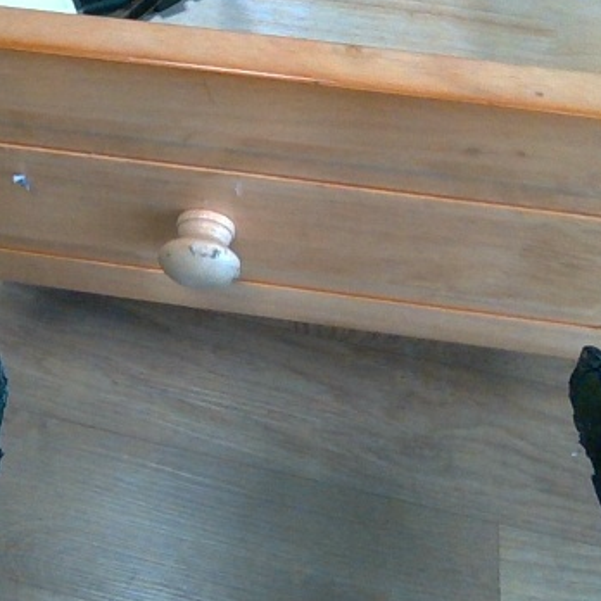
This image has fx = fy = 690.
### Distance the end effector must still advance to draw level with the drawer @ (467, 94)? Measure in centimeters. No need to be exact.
about 7 centimeters

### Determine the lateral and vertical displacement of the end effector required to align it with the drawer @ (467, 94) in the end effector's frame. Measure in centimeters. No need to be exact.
right 5 centimeters, up 1 centimeter

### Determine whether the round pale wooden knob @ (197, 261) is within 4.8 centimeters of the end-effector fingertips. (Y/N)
N

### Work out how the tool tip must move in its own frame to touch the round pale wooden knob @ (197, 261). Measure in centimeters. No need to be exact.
left 1 centimeter, down 5 centimeters, forward 9 centimeters

